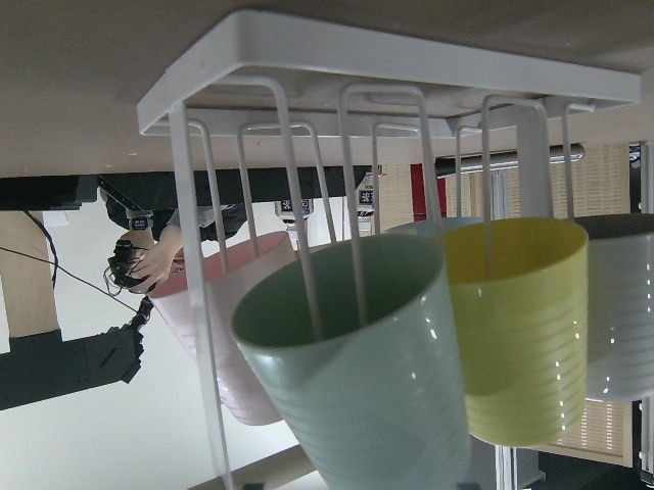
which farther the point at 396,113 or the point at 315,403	the point at 396,113
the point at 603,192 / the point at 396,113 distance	1182 millimetres
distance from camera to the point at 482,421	197 millimetres
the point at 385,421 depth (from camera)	144 millimetres
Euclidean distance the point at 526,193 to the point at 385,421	214 millimetres
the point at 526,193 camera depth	305 millimetres
